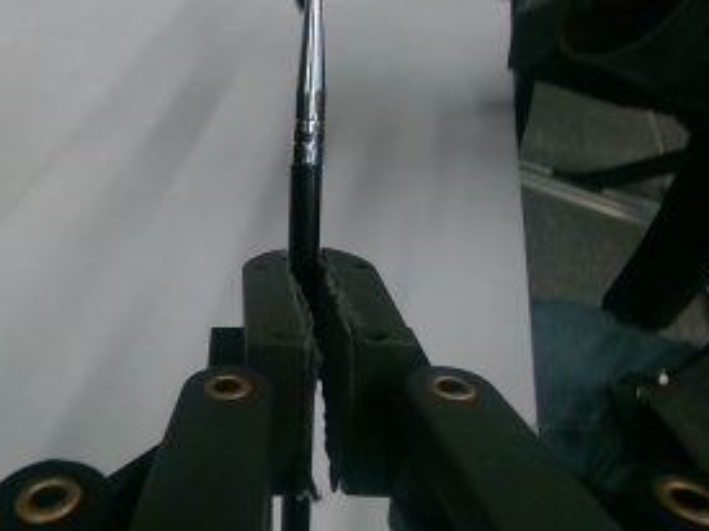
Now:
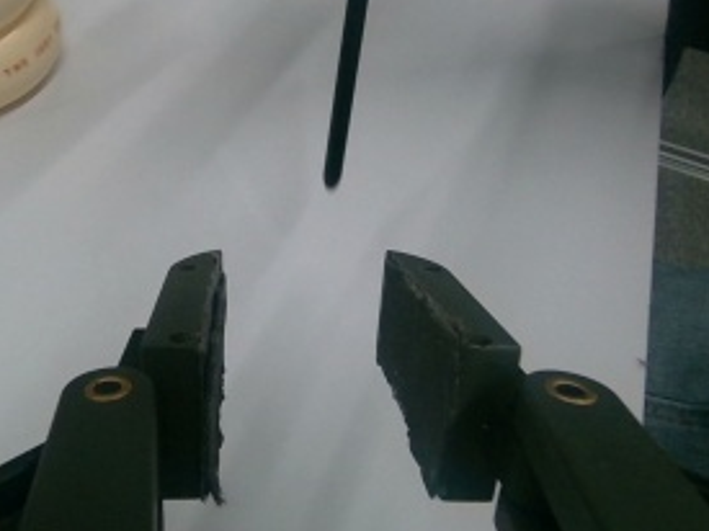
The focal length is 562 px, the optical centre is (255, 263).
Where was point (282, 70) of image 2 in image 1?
[187, 149]
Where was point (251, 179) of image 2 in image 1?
[172, 273]
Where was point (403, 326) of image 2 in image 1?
on the gripper
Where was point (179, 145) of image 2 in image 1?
[93, 240]
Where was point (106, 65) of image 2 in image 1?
[1, 149]
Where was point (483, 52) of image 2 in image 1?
[370, 125]
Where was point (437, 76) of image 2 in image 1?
[332, 150]
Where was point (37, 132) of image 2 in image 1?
out of view
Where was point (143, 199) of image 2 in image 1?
[63, 305]
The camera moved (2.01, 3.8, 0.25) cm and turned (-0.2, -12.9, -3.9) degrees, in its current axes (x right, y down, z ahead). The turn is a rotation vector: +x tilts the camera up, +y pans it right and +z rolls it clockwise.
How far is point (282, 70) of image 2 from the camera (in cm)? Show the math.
Same point in image 1: (187, 149)
Lens distortion: small
Without the rotation = (187, 149) rotated by (0.2, 12.9, 3.9) degrees = (322, 147)
Disparity in y = 147 - 70 = 77 px
Pixels from centre = 147 - 263 = -116 px
Depth = (focal length * move down - pixels from centre * move ahead) / disparity = (562 * 3.8 - (-116) * 0.25) / 77 = (2135.6 - (-29)) / 77 = 2164.6 / 77 = 28.1 cm
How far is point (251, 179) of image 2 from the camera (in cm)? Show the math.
Same point in image 1: (172, 273)
Lens distortion: small
Without the rotation = (172, 273) rotated by (0.2, 12.9, 3.9) degrees = (299, 270)
Disparity in y = 270 - 179 = 91 px
Pixels from centre = 270 - 263 = 7 px
Depth = (focal length * move down - pixels from centre * move ahead) / disparity = (562 * 3.8 - 7 * 0.25) / 91 = (2135.6 - 1.75) / 91 = 2133.85 / 91 = 23.4 cm
